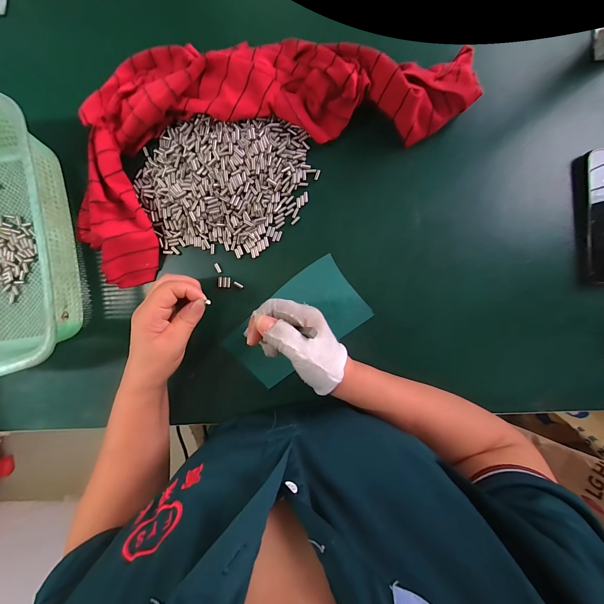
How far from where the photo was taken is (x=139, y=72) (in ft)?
1.119

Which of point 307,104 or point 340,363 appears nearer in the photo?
point 340,363

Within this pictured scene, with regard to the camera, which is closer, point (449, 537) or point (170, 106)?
point (449, 537)

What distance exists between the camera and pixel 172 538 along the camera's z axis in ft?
0.630

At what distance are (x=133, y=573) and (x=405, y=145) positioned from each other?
476 millimetres

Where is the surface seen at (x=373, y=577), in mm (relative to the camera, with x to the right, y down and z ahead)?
(37, 144, 146)

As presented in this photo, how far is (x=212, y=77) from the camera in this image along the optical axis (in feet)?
1.059

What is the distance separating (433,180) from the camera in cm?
35.8

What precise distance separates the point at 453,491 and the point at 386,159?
1.188 ft

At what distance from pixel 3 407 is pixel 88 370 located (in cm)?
13.6

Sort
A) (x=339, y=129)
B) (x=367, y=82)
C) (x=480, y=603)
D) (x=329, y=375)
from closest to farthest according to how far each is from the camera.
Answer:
(x=480, y=603)
(x=329, y=375)
(x=367, y=82)
(x=339, y=129)

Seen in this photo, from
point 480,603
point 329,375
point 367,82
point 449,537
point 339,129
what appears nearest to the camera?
point 480,603

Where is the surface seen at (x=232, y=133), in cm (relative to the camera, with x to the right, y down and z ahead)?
(-8.5, -20.4, 33.8)

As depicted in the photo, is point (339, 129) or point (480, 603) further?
point (339, 129)

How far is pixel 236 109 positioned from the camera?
326 millimetres

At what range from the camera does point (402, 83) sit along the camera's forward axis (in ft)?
0.990

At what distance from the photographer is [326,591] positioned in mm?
156

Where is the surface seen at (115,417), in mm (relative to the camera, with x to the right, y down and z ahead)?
(-203, 126, 302)

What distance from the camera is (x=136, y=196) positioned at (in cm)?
35.7

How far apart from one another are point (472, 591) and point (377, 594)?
2.49 inches

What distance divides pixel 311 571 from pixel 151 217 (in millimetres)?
389

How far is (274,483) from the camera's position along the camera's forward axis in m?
0.199

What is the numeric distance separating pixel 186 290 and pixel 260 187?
15.7cm
